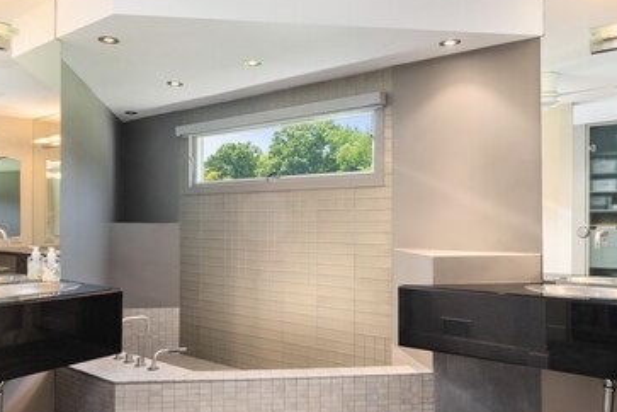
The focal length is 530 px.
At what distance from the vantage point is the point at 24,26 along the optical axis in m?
2.55

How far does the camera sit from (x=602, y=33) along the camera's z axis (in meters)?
2.68

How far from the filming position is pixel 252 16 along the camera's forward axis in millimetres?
2509

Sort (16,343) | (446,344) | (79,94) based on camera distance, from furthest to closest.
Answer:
(79,94) > (446,344) > (16,343)

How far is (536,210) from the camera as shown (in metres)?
2.86

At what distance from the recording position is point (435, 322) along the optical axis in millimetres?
2537

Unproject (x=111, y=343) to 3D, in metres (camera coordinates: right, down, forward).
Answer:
(-0.93, 0.65, 2.40)

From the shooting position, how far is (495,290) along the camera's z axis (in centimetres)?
247

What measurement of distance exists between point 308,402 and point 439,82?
1949 mm

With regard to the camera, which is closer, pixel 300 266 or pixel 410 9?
pixel 410 9

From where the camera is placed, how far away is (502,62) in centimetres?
295

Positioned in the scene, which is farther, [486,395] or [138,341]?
[138,341]

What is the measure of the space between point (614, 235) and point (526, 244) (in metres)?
0.40

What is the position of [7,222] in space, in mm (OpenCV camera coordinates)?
(-1489, 81, 2512)

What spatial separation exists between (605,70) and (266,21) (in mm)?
1666

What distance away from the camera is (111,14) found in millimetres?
2356

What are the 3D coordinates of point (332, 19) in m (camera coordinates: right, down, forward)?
(0.11, -0.89, 2.59)

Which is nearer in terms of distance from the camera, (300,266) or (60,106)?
(60,106)

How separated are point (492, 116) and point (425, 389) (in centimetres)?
151

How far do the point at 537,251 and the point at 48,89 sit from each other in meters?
2.71

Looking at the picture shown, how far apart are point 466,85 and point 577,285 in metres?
1.22

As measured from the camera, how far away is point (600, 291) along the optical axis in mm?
2576

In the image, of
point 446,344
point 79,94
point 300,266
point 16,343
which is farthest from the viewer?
point 300,266
